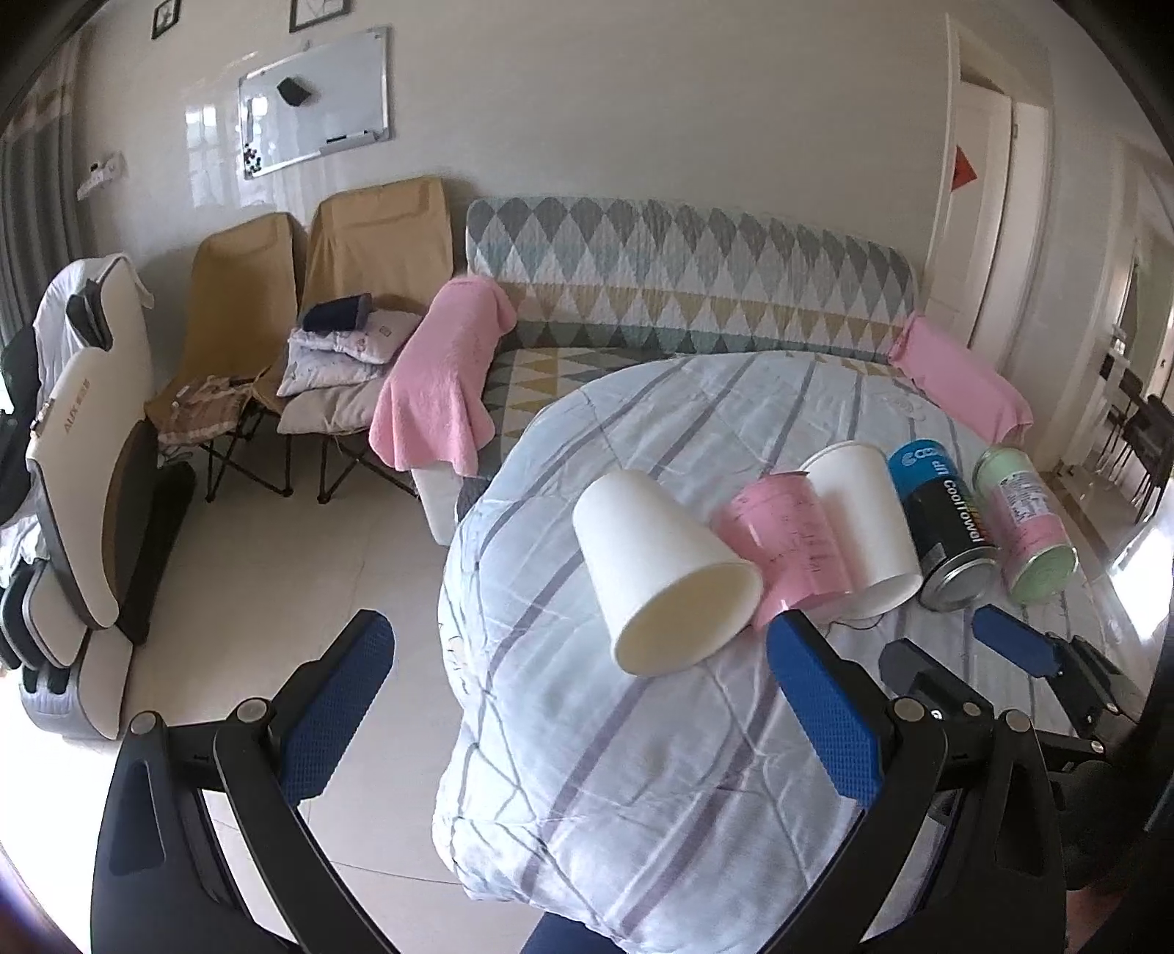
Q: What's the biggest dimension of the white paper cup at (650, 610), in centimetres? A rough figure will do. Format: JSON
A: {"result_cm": 10}
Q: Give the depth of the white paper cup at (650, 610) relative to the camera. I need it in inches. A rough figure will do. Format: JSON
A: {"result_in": 6}
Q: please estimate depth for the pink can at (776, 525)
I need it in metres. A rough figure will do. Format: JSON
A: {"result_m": 0.19}
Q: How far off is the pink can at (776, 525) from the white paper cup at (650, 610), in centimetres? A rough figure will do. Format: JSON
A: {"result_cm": 8}
